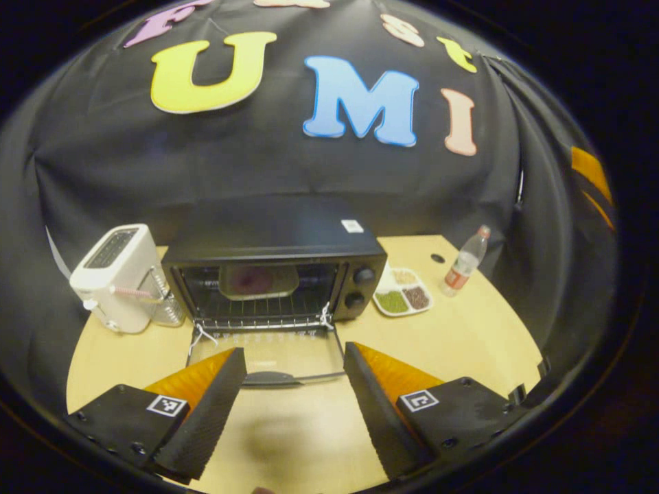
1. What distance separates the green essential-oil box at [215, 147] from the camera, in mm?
Not in frame.
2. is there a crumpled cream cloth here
No.
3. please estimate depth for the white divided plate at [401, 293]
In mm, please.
495 millimeters.
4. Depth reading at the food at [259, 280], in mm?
405 millimeters.
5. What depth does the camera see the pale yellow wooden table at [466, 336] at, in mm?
403 millimeters.
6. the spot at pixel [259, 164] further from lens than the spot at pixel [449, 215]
No.
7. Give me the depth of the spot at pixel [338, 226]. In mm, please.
389 millimeters.
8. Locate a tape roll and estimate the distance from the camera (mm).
Not in view.
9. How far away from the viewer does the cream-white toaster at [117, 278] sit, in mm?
239 millimeters.
